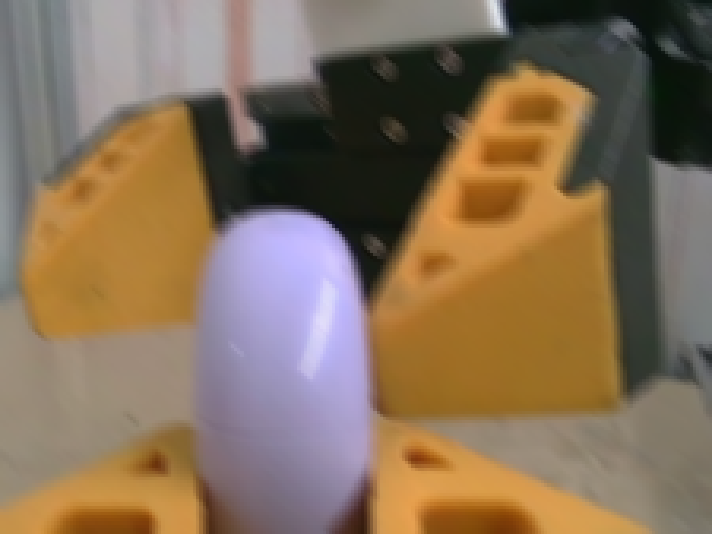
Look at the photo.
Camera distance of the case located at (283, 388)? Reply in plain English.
In this image, the depth of the case located at (283, 388) is roughly 7.2 centimeters.
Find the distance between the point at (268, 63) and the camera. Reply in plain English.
As far as I can tell, the point at (268, 63) is 75.1 centimeters from the camera.
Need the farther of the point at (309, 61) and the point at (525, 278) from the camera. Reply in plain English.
Checking the point at (309, 61) against the point at (525, 278), the farther from the camera turns out to be the point at (309, 61).
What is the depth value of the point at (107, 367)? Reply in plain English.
Seen from the camera, the point at (107, 367) lies at a depth of 66.3 centimeters.
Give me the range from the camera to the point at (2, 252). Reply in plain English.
The point at (2, 252) has a depth from the camera of 89.2 centimeters.
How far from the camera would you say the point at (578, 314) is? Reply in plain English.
From the viewpoint of this photo, the point at (578, 314) is 10.1 centimeters away.
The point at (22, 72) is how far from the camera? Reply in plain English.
The camera is separated from the point at (22, 72) by 80.1 centimeters.
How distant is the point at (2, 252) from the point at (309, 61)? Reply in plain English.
Straight-line distance, the point at (309, 61) to the point at (2, 252): 48.1 centimeters.
